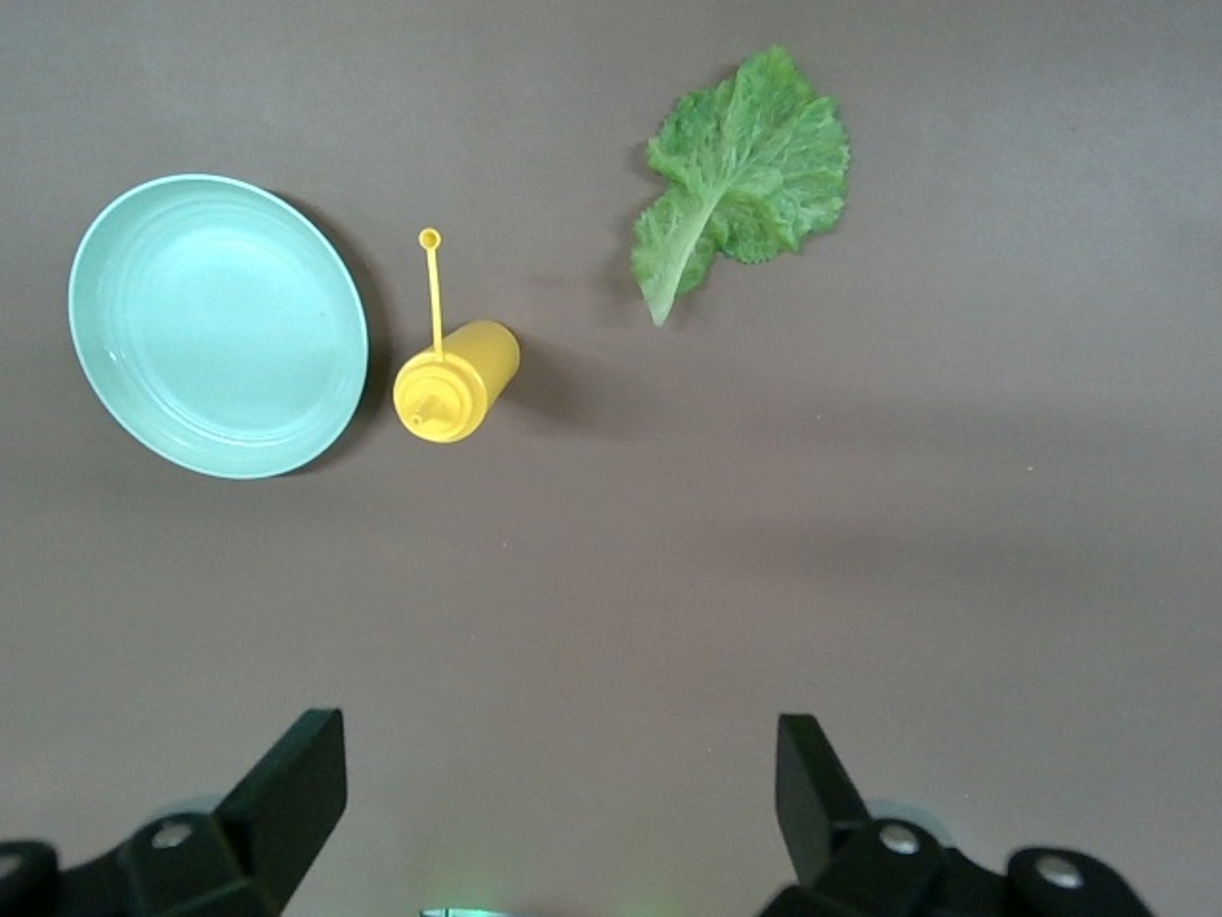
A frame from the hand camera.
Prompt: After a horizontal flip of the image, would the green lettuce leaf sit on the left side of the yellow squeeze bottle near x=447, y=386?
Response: yes

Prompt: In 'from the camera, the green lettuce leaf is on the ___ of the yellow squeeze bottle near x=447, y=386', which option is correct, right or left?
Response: right

